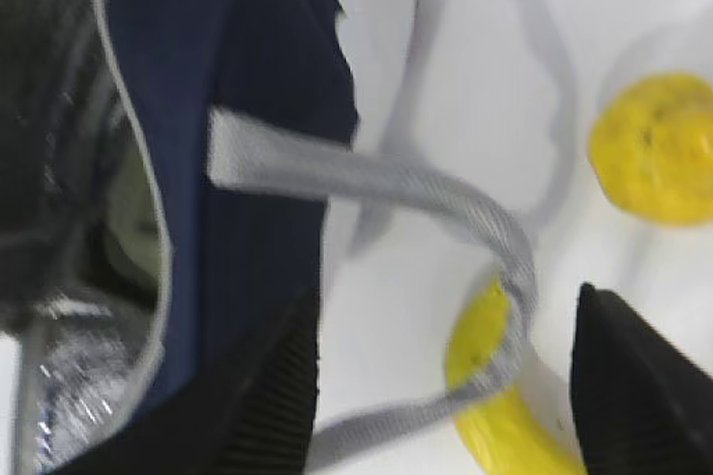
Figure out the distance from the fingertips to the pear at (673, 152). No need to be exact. Roughly 0.18 metres
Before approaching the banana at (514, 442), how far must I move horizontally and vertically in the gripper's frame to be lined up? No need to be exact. Right by 0.04 metres; down by 0.16 metres
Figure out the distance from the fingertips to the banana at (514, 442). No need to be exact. Roughly 0.21 metres
